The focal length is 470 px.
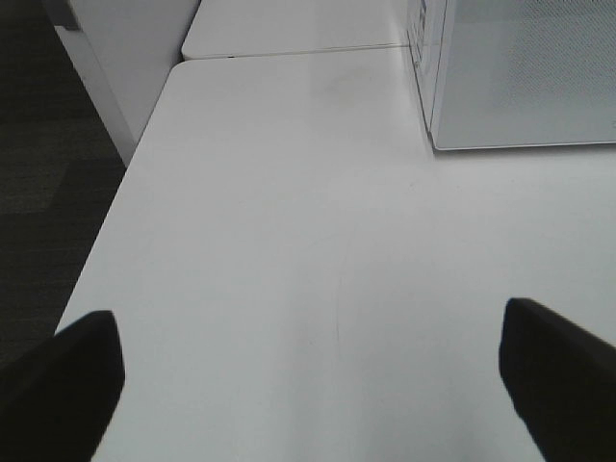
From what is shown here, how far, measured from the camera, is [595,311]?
38.9cm

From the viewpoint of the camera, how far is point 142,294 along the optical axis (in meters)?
0.44

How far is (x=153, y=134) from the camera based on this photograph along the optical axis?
0.61 m

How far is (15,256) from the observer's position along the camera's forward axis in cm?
145.0

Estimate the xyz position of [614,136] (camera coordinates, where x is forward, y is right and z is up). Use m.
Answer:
(0.501, 0.322, 0.077)

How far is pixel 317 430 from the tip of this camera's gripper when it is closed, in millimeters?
258

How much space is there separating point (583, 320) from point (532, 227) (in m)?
0.10

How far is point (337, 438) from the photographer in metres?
0.34

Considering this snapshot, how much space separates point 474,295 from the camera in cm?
40.9

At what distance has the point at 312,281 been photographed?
1.422 ft

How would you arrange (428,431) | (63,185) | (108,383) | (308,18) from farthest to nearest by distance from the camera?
(63,185) → (308,18) → (428,431) → (108,383)

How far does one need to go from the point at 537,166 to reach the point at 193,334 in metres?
0.39

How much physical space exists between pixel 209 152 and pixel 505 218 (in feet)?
1.11

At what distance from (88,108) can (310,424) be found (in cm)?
194.1

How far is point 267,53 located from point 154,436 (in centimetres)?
54.8

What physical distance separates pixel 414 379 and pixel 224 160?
32.7cm

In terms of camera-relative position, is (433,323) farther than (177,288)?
No

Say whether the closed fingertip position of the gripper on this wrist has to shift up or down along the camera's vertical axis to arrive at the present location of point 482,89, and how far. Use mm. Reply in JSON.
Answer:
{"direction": "up", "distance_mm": 148}

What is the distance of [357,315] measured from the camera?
0.41m

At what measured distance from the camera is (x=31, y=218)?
5.114 ft

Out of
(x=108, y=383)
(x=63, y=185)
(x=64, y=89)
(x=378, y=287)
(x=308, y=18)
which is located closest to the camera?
(x=108, y=383)

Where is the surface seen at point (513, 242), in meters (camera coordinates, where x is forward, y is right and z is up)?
(0.443, 0.192, -0.030)

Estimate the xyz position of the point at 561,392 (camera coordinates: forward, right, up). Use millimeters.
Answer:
(96, 51, -36)

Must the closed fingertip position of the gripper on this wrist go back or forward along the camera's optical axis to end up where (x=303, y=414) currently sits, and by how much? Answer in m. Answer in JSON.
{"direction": "forward", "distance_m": 0.233}

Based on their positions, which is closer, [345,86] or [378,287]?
[378,287]

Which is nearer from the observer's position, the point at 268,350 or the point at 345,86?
the point at 268,350

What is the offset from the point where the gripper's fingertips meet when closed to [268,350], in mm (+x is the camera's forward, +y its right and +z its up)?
(270, -31, -84)
